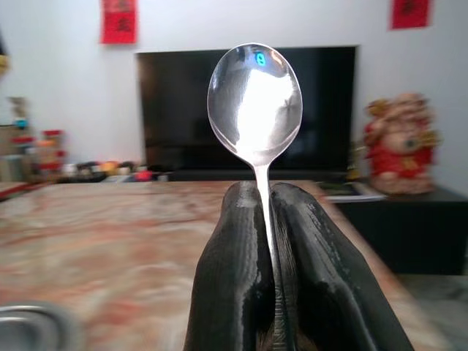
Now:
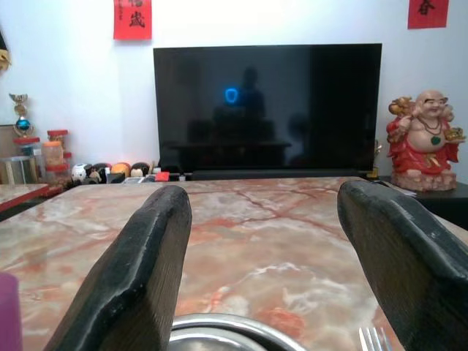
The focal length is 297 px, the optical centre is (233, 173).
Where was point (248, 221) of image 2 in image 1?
[168, 223]
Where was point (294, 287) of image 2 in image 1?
[156, 283]
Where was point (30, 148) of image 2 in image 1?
[24, 147]
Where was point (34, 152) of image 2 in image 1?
[29, 151]
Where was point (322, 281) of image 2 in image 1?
[184, 279]
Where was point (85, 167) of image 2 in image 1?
[77, 165]
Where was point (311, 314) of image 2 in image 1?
[149, 306]
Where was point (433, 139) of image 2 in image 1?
[407, 142]
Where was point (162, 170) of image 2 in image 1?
[148, 169]
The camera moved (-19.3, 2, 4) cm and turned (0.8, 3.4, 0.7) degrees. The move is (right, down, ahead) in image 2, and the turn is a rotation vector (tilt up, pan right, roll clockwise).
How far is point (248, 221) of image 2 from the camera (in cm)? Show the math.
Match in image 1: (168, 223)
Lens distortion: small
Corrected for the turn = (168, 223) rotated by (-0.8, -3.4, -0.7) degrees = (150, 229)
Parallax in x = 150 - 248 = -98 px
Pixels from centre = 150 - 233 = -83 px
Depth = (focal length * move right - pixels from centre * move ahead) / parallax = (297 * (-19.3) - (-83) * 4) / (-98) = (-5732.1 - (-332)) / (-98) = -5400.1 / (-98) = 55.1 cm
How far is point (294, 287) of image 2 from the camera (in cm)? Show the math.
Match in image 1: (156, 283)
Lens distortion: small
Corrected for the turn = (156, 283) rotated by (-0.8, -3.4, -0.7) degrees = (138, 291)
Parallax in x = 138 - 294 = -156 px
Pixels from centre = 138 - 233 = -95 px
Depth = (focal length * move right - pixels from centre * move ahead) / parallax = (297 * (-19.3) - (-95) * 4) / (-156) = (-5732.1 - (-380)) / (-156) = -5352.1 / (-156) = 34.3 cm
